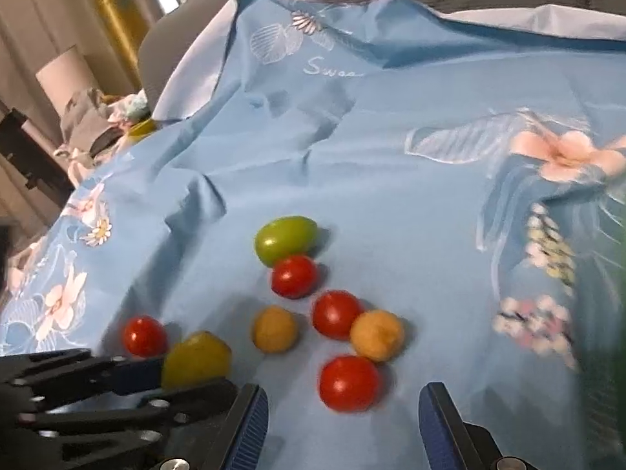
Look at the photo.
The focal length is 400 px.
In a y-up frame laid over the photo, is the y component of the offset vector from the green fruit near (290, 235) toward the red tomato near (351, 381) positive or negative?
Negative
In image coordinates where y increases downward, which object has the smaller y value: the green fruit near (290, 235) or the red tomato near (351, 381)?
The green fruit
